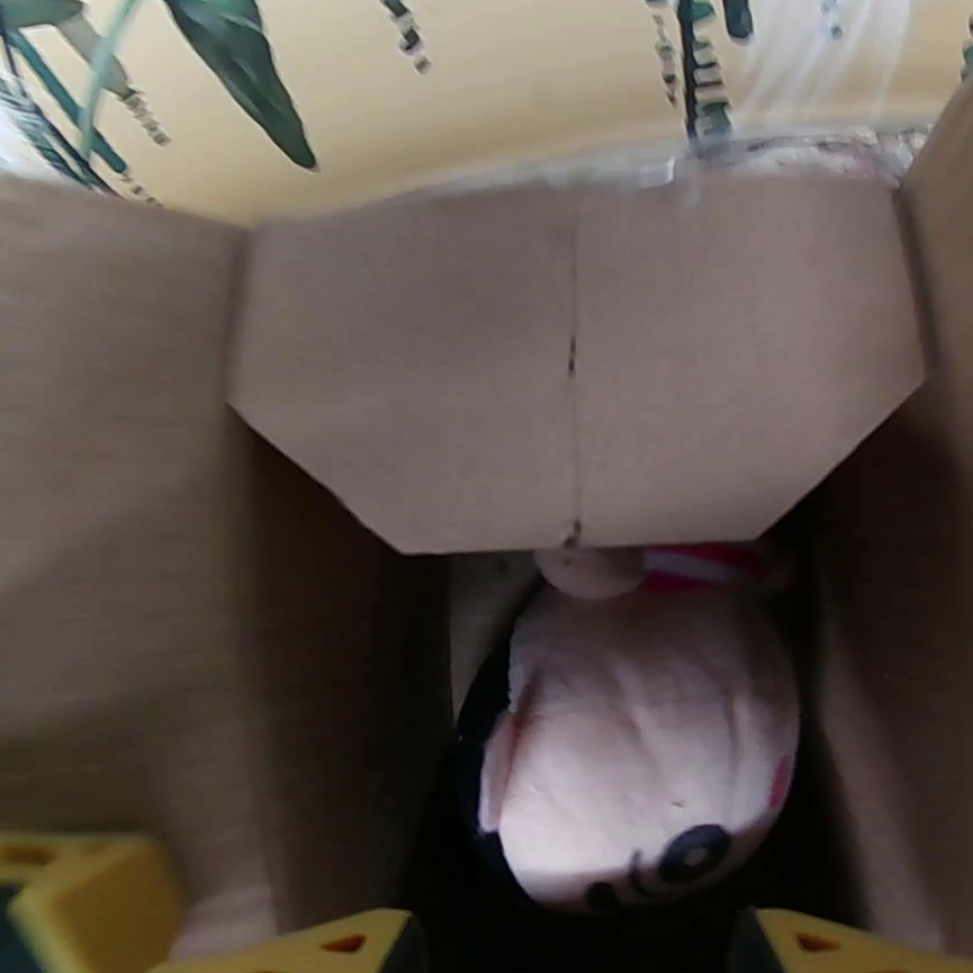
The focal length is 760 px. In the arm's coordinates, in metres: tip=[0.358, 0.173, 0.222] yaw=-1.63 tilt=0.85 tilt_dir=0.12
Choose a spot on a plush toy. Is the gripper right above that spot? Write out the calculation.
Plush toy: pixel (634, 736)
Spot straight below the gripper: (667, 833)
Gap right in the picture: about -0.007 m
Gap up in the picture: about 0.025 m
Picture right, in the arm's axes = (cos(yaw), sin(yaw)) = (cos(-1.63), sin(-1.63)) = (-0.059, -0.998)
Picture up, in the arm's axes = (-sin(yaw), cos(yaw)) = (0.998, -0.059)
Move = gap right * picture right + gap up * picture up = -0.007 * (-0.059, -0.998) + 0.025 * (0.998, -0.059) = (0.025, 0.006) m
Target = tip + move = (0.358, 0.173) + (0.025, 0.006) = (0.383, 0.179) m
Distance to move = sqrt(0.025^2 + 0.006^2) = 0.026 m
Lined up (within 0.02 m)? 0.026 >= 0.02, so no
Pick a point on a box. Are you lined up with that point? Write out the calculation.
Box: pixel (700, 321)
Spot straight below the gripper: (667, 833)
Gap right in the picture: about 0.017 m
Gap up in the picture: about 0.085 m
Picture right, in the arm's axes = (cos(yaw), sin(yaw)) = (cos(-1.63), sin(-1.63)) = (-0.059, -0.998)
Picture up, in the arm's axes = (-sin(yaw), cos(yaw)) = (0.998, -0.059)
Move = gap right * picture right + gap up * picture up = 0.017 * (-0.059, -0.998) + 0.085 * (0.998, -0.059) = (0.084, -0.022) m
Target = tip + move = (0.358, 0.173) + (0.084, -0.022) = (0.442, 0.151) m
Distance to move = sqrt(0.084^2 + (-0.022)^2) = 0.087 m
Lined up (within 0.02 m)? 0.087 >= 0.02, so no
